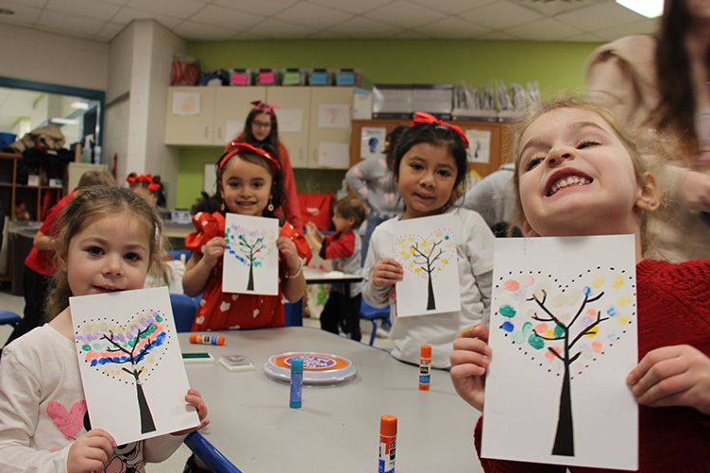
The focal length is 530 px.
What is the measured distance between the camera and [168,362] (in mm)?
892

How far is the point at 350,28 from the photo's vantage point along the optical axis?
19.7 ft

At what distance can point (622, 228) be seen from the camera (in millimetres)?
676

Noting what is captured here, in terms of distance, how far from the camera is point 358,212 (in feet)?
13.6

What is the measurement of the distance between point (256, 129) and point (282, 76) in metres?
3.51

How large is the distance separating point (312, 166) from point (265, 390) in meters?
5.20

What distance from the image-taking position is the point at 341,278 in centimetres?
329

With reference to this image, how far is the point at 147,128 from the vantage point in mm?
6087

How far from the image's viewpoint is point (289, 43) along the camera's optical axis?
6.55m

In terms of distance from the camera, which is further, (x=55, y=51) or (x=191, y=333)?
(x=55, y=51)

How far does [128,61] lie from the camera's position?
623 cm

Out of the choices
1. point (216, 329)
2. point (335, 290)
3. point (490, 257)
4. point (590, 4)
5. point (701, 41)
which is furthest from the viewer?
point (590, 4)

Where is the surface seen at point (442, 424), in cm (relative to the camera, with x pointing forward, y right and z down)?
(97, 16, 34)

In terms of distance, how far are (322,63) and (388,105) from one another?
134cm

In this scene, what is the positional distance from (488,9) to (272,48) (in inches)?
107

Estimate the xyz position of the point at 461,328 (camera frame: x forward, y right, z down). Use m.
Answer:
(1.46, 0.29, 0.25)

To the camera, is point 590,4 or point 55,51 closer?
point 590,4

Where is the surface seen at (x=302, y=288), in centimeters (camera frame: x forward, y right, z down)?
(189, -19, 18)

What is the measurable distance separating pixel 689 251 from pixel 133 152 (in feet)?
20.1

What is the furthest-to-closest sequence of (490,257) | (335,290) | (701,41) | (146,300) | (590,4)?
(590,4) > (335,290) > (490,257) > (701,41) > (146,300)

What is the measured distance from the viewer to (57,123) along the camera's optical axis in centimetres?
935

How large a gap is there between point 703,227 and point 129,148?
20.3ft

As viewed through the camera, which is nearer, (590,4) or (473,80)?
(590,4)
